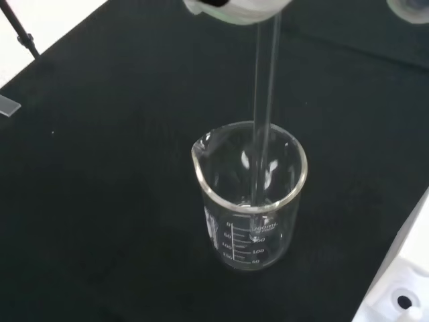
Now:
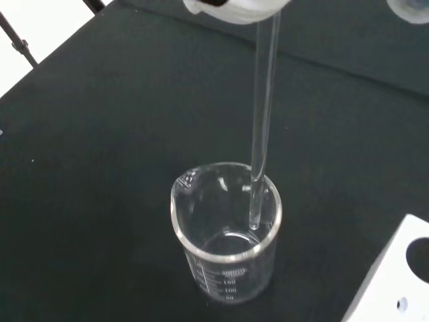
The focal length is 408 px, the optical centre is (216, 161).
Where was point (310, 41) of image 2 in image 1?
[325, 26]
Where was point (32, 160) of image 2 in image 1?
[52, 132]
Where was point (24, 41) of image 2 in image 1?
[30, 35]
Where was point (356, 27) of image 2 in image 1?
[370, 13]
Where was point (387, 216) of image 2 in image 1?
[408, 189]
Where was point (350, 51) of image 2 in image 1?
[366, 35]
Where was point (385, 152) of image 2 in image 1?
[403, 129]
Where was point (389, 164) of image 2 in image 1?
[408, 140]
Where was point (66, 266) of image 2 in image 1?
[87, 234]
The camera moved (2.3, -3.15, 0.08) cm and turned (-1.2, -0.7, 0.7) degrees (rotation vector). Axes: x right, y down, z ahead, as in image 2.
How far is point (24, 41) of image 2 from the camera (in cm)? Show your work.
In image 1: (30, 35)
Lens distortion: small
With the camera's turn undone = (30, 35) rotated by (1.2, 0.7, -0.7) degrees = (33, 29)
Parallax in y = 29 - 41 = -12 px
Pixels from centre = 29 - 161 = -132 px
Depth = (focal length · move down - pixels from centre · move ahead) / parallax = (408 · (-3.15) - (-132) · 0.08) / (-12) = (-1285.2 - (-10.56)) / (-12) = -1274.64 / (-12) = 106.2 cm
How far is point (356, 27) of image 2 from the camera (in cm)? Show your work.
In image 1: (370, 13)
Lens distortion: small
With the camera's turn undone = (370, 13) rotated by (1.2, 0.7, -0.7) degrees = (375, 1)
Parallax in y = 1 - 27 = -26 px
Pixels from centre = 1 - 161 = -160 px
Depth = (focal length · move down - pixels from centre · move ahead) / parallax = (408 · (-3.15) - (-160) · 0.08) / (-26) = (-1285.2 - (-12.8)) / (-26) = -1272.4 / (-26) = 48.9 cm
